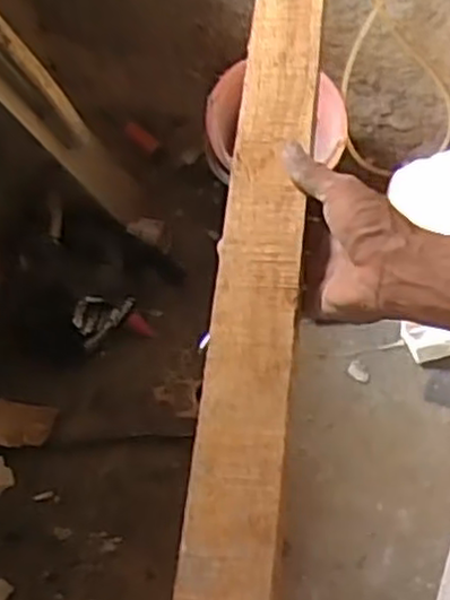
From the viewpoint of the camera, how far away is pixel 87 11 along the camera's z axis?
178.6cm

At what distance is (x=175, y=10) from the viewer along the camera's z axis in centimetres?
174.8

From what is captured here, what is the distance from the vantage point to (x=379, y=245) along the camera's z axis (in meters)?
0.492

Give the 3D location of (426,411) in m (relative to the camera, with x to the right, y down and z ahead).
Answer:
(0.375, 0.207, 1.431)

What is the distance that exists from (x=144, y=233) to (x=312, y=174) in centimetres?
112.7

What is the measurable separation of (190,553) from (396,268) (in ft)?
0.692

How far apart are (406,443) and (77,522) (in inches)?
23.81

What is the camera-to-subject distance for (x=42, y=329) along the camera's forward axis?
156.2 centimetres

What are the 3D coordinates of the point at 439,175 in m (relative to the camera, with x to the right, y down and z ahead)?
(0.432, -0.248, 1.602)

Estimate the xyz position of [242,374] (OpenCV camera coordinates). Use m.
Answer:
(0.011, 0.048, 0.502)

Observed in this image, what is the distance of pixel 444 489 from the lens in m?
1.348

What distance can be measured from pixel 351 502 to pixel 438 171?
0.692m

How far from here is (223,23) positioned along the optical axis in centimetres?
174.2

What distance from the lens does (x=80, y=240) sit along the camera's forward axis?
157.5 centimetres

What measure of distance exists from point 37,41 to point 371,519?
1216 millimetres

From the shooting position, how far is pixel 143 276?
159.6 centimetres

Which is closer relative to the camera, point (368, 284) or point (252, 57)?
point (368, 284)

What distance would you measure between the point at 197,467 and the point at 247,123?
0.271 m

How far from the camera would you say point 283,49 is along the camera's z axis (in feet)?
2.127
